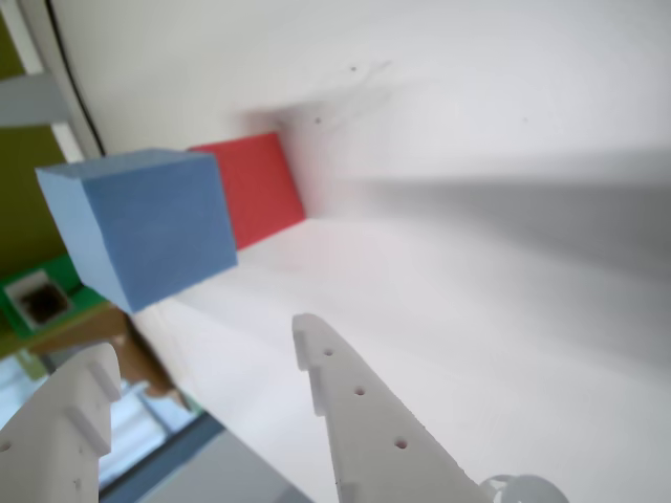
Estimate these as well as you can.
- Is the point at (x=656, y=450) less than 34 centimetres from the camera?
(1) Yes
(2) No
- 1
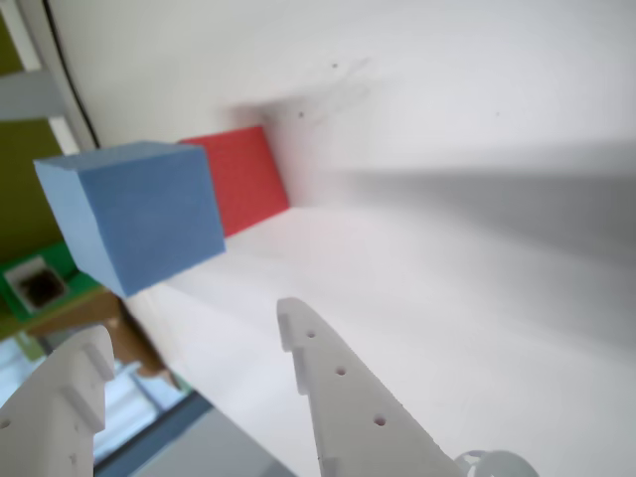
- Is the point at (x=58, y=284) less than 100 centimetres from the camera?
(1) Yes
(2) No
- 1
